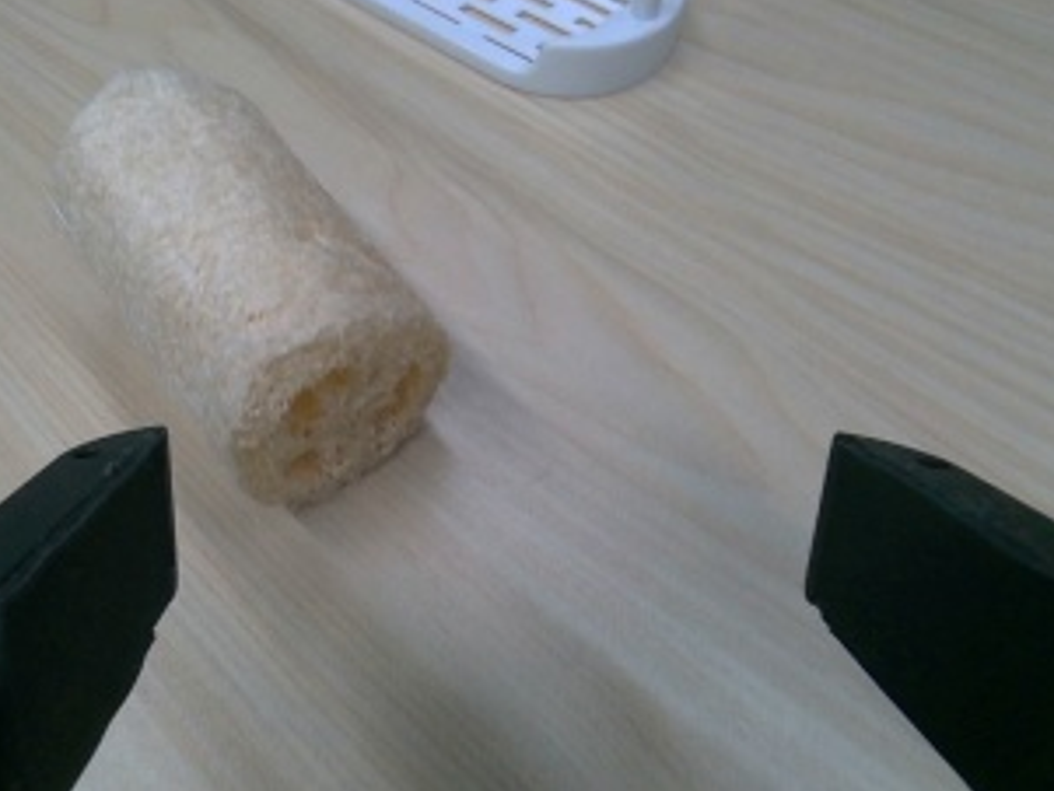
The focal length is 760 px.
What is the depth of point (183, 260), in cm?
13.0
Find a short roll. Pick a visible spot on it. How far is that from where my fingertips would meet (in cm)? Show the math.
Where the fingertips would meet: pixel (475, 450), depth ≈ 11.2 cm
Short roll: pixel (246, 344), depth ≈ 12.0 cm
Forward = object depth - fingertip depth = 12.0 - 11.2 = 0.8 cm
Right of the fingertips ≈ -3.5 cm
Down from the fingertips ≈ -1.6 cm
Total distance = √(forward² + right² + down²) = √(0.8² + (-3.5)² + (-1.6)²) = 3.9 cm
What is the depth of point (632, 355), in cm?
17.2
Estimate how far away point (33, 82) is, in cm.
23.2
